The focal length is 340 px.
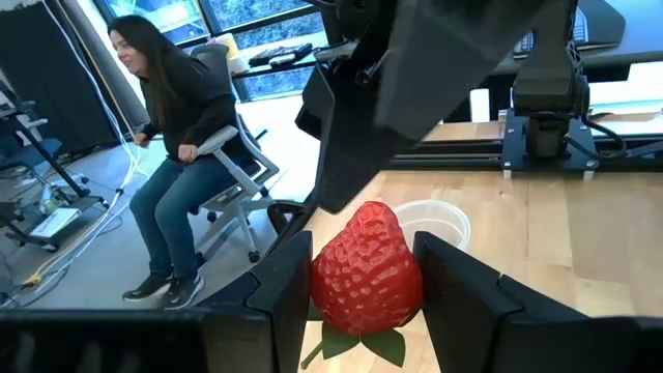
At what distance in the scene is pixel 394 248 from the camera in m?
0.091

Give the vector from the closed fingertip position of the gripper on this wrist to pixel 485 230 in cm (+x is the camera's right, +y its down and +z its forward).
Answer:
(19.7, 3.7, 34.8)

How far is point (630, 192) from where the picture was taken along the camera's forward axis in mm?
440

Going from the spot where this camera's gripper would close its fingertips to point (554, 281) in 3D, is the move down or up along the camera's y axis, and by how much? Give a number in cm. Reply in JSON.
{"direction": "down", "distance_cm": 8.3}

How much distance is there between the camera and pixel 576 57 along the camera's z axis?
0.430 meters

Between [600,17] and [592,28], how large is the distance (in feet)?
0.258

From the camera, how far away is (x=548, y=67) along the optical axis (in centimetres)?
44.3

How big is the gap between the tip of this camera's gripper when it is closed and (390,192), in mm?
479

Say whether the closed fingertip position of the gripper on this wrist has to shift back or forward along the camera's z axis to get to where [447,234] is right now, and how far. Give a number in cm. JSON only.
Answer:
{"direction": "forward", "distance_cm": 29.6}

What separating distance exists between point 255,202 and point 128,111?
2809mm

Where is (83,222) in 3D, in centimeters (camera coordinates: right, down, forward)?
(-206.0, 26.6, 272.5)

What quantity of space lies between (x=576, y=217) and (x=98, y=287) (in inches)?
93.44

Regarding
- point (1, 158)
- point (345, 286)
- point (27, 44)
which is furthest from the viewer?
point (27, 44)

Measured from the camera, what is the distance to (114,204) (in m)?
2.818

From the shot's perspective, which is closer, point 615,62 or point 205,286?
point 615,62

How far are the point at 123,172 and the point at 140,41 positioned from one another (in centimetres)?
225.2

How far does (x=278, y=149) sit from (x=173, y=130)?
131.2cm

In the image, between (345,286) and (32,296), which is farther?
(32,296)

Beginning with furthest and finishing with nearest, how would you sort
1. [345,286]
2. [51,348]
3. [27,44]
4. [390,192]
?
[27,44] → [390,192] → [345,286] → [51,348]

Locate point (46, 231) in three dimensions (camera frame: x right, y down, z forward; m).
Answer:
(-2.202, 0.319, 2.533)

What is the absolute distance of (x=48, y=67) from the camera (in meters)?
3.326

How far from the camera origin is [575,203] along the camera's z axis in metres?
0.450

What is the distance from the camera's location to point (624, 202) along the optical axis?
0.430 meters

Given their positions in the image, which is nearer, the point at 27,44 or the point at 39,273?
the point at 39,273

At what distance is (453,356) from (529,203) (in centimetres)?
46.8

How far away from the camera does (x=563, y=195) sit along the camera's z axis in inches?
18.43

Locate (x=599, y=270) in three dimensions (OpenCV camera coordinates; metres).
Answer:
(0.292, 0.089, 0.365)
